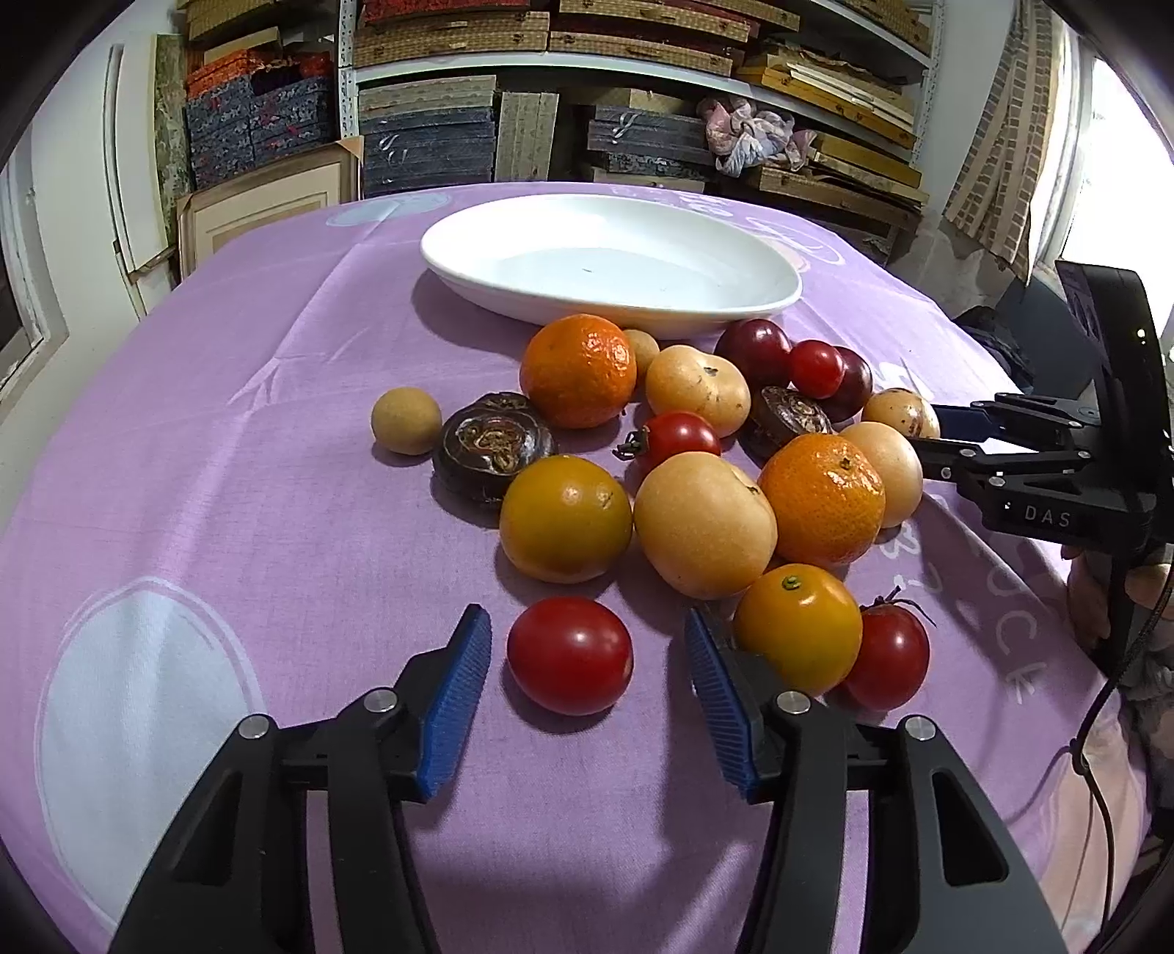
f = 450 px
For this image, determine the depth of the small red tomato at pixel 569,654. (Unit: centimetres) 10 centimetres
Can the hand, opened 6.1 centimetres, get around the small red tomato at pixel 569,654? Yes
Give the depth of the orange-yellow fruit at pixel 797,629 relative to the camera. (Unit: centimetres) 10 centimetres
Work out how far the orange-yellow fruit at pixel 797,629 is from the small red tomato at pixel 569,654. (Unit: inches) 2 inches
